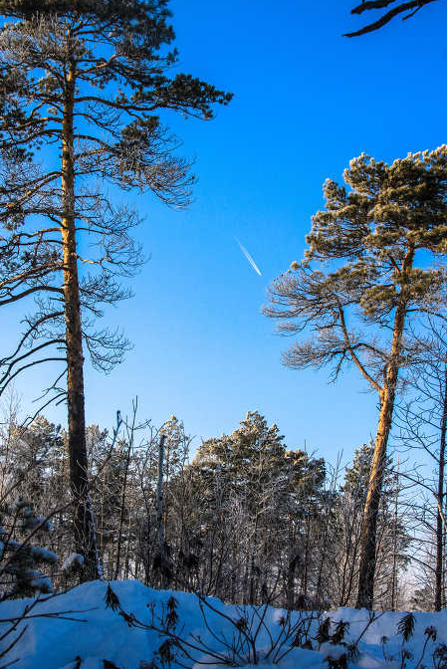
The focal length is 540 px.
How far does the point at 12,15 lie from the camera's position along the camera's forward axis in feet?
32.9

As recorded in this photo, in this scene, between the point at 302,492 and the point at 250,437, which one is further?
the point at 250,437

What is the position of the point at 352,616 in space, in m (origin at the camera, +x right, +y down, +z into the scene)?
(0.76, 1.65, 3.20)

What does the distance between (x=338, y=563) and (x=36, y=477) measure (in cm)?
1316

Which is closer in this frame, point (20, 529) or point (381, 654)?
point (381, 654)

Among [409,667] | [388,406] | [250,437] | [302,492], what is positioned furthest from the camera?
[250,437]

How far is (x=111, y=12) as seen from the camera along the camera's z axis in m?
9.21

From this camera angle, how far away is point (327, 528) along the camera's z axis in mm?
12332

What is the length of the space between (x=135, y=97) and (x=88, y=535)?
8.35m

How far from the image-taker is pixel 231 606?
3.37 metres

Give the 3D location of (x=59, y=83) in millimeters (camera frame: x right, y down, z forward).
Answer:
(-3272, -5010, 10646)

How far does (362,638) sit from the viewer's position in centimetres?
294

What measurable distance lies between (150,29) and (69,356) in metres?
6.19

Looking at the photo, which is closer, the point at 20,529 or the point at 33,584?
the point at 33,584

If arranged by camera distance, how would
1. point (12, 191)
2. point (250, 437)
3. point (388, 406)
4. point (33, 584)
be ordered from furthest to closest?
point (250, 437), point (388, 406), point (12, 191), point (33, 584)

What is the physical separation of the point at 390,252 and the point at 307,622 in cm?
1324

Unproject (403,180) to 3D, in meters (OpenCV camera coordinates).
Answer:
(4.99, -4.26, 14.90)

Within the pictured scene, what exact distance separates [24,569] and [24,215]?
772cm

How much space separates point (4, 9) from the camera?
9824mm

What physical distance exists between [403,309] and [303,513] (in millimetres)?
7247

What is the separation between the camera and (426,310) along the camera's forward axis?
1389cm

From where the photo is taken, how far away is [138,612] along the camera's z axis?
3033mm

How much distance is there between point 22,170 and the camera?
34.2 ft
